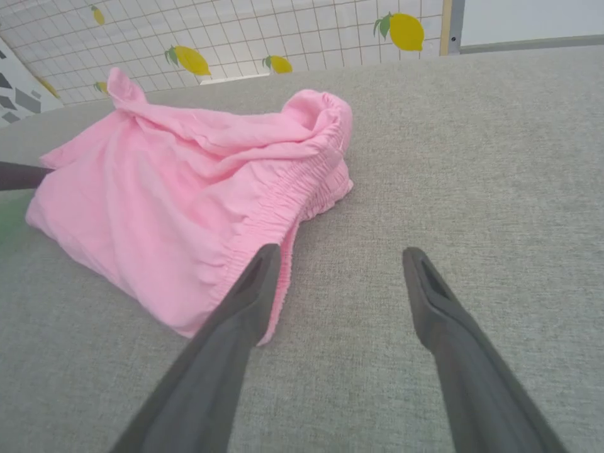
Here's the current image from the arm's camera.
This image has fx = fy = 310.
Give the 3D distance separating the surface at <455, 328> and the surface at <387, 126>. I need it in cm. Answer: 20.1cm
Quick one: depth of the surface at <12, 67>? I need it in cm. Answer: 96.9cm
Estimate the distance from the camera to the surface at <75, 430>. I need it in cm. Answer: 16.4cm
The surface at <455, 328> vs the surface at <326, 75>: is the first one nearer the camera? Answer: yes
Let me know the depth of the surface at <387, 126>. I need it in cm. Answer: 24.2cm
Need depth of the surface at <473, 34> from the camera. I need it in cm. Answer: 77.5cm
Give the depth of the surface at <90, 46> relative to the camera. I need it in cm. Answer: 86.8cm
